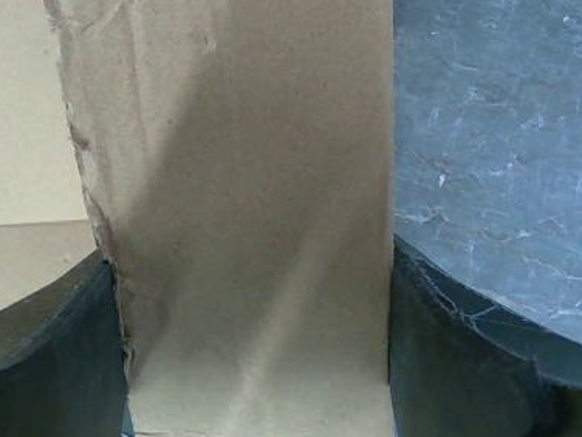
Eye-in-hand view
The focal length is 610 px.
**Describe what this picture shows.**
A piece of brown cardboard with a ragged left edge lies between two dark gripper fingers, with a scuffed blue-grey surface on the right and more light brown material on the left.

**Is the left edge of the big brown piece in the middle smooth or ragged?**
Ragged and torn

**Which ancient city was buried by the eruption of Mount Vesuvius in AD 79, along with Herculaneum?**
Pompeii

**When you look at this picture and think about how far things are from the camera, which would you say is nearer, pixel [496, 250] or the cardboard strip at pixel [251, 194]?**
The cardboard strip at pixel [251, 194]

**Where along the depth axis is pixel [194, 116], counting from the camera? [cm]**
10.4 centimetres

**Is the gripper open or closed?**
The gripper's fingers are apart, with the brown cardboard between them.

